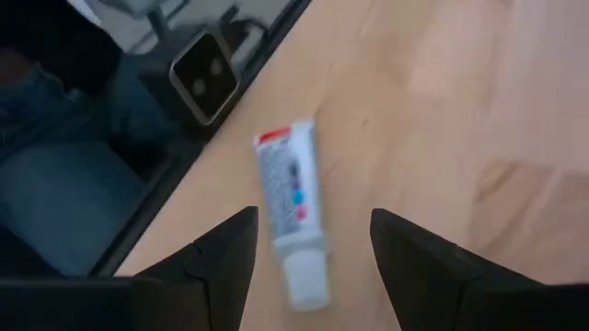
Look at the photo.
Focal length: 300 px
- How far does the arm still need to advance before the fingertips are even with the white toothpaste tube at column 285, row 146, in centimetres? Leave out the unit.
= 6
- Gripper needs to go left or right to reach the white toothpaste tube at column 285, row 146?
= left
